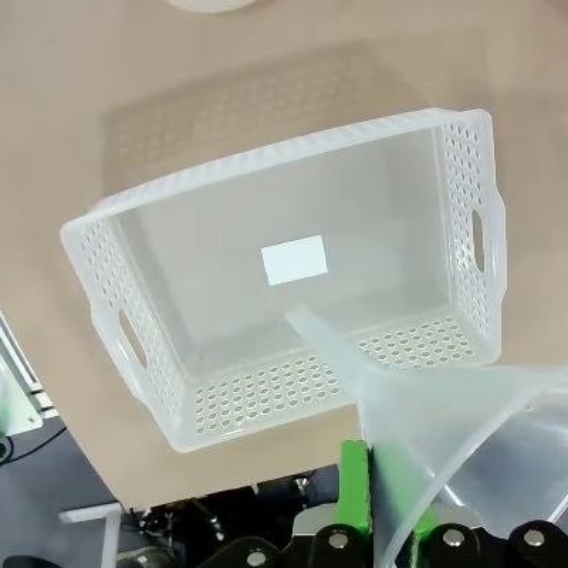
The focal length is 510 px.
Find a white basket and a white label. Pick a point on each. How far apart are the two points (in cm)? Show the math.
White basket: pixel (359, 220), depth ≈ 40.8 cm
White label: pixel (300, 259), depth ≈ 41.6 cm
Gap in the image plane ≈ 5.7 cm
Depth gap = 41.6 − 40.8 = 0.8 cm
Total distance = √(gap in the image plane² + depth gap²) = √(5.7² + 0.8²) = 5.8 cm
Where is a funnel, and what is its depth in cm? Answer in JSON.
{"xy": [501, 460], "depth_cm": 16.3}
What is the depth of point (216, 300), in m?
0.419
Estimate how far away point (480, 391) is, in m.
0.121
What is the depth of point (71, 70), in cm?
28.6
